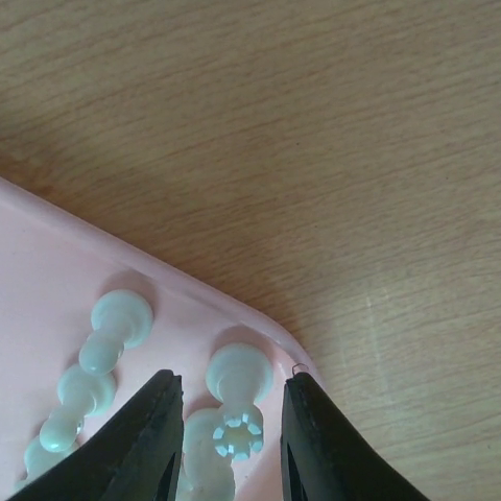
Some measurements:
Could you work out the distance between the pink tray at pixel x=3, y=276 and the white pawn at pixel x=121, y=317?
34 mm
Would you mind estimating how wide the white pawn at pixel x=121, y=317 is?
13 mm
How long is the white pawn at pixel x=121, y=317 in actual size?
23 mm
